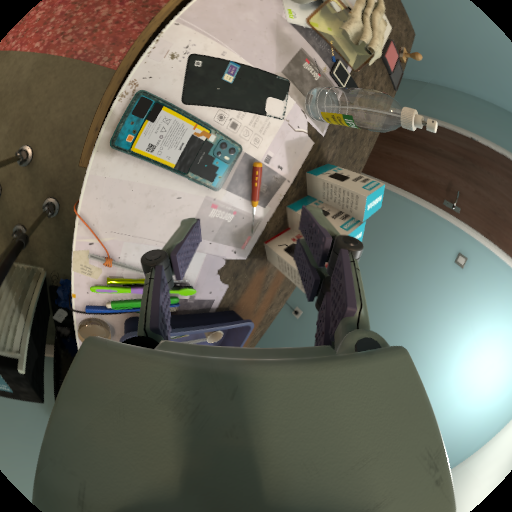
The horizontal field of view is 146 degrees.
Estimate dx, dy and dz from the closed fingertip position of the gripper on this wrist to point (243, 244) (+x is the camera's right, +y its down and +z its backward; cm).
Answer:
(-1.8, -1.1, -23.5)

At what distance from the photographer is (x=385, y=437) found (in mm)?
20

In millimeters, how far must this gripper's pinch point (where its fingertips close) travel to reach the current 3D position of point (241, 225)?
214

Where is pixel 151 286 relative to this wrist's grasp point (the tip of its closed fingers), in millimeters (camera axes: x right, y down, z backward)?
(-39, 22, 55)

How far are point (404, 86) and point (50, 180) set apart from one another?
2.909 meters

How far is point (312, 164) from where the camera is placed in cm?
35.4

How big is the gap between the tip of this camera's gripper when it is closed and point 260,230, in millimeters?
243

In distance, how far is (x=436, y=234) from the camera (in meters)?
1.032

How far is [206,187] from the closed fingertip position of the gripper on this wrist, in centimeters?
17.5

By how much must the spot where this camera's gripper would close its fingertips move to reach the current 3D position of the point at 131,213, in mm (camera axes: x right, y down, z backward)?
(-157, -46, -93)

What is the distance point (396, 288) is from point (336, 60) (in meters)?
1.457

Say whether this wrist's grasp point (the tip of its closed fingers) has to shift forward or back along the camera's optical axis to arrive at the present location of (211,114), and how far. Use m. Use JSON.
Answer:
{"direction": "forward", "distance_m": 0.080}

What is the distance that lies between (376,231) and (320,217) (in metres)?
1.581

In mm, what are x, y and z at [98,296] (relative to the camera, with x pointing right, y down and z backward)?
(-247, 64, -244)

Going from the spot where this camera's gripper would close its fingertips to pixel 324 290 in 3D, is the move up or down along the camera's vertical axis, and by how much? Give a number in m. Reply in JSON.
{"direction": "down", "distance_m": 0.028}

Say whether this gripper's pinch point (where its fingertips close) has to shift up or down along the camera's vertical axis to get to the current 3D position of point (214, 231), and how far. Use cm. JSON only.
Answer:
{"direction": "up", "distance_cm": 3.0}

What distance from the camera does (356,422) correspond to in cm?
2.4

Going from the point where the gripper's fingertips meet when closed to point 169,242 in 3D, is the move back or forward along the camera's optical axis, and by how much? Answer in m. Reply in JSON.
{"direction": "back", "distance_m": 0.024}

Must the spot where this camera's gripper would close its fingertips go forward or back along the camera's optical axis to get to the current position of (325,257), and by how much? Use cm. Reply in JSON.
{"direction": "back", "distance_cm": 3.1}

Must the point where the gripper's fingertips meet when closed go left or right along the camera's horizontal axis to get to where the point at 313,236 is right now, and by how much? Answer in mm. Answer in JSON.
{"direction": "right", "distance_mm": 37}
